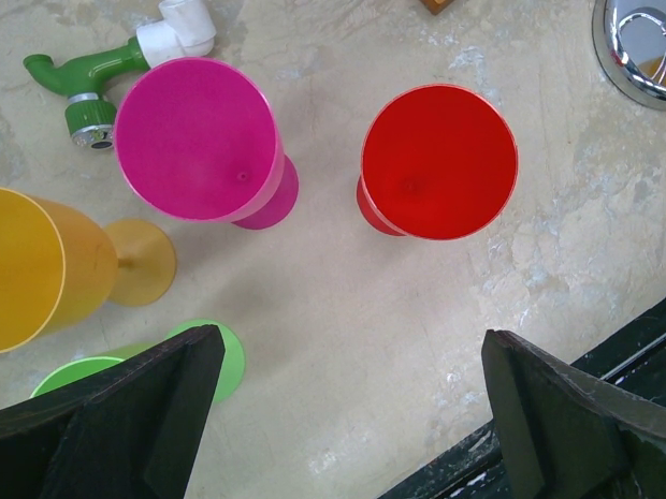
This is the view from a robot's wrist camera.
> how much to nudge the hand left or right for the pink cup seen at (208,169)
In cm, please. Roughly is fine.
Left 11 centimetres.
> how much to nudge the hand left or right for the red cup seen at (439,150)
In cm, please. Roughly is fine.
Right 5 centimetres.
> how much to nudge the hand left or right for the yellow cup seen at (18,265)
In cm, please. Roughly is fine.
Left 22 centimetres.
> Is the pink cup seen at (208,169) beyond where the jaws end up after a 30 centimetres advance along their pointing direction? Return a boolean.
False
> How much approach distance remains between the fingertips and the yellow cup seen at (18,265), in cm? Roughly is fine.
11 centimetres.
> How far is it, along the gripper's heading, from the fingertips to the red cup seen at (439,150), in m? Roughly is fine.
0.18 metres.
